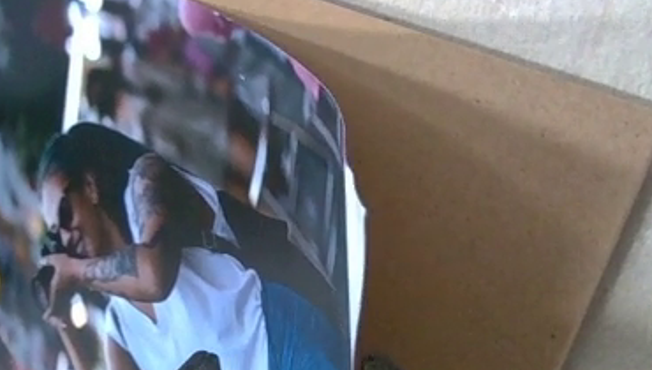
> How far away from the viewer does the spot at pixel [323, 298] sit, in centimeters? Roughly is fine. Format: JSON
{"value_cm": 18}
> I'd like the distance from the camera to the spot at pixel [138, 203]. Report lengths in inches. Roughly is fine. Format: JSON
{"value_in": 9}
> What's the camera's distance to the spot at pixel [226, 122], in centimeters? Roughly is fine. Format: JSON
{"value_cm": 21}
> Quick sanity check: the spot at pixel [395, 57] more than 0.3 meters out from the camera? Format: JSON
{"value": false}
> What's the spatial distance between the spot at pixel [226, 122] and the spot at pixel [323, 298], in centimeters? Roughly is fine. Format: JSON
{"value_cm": 6}
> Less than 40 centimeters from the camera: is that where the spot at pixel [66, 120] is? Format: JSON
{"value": true}
